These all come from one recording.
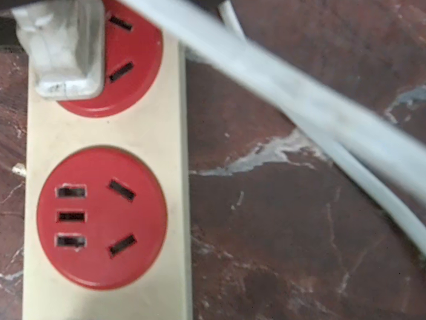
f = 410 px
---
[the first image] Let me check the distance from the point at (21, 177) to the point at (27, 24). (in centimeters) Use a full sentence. The estimated distance from the point at (27, 24) to the point at (21, 177) is 6.8 cm.
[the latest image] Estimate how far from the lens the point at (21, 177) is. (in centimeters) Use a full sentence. The depth at the point at (21, 177) is 13.8 cm.
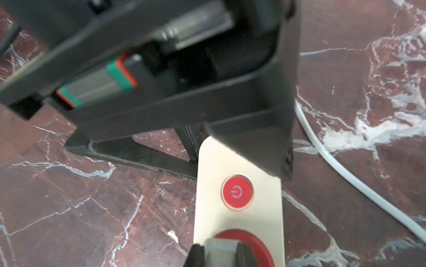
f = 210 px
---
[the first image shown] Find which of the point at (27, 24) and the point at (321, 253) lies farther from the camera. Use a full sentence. Of the point at (27, 24) and the point at (321, 253), the one farther from the camera is the point at (321, 253).
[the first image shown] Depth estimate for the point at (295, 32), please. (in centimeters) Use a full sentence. The camera is separated from the point at (295, 32) by 16.0 cm.
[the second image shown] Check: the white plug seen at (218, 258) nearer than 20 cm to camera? Yep
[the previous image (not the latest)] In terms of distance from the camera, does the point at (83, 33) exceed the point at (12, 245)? Nope
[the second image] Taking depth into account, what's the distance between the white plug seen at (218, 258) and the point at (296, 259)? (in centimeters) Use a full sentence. The distance separating the white plug seen at (218, 258) and the point at (296, 259) is roughly 6.9 cm.
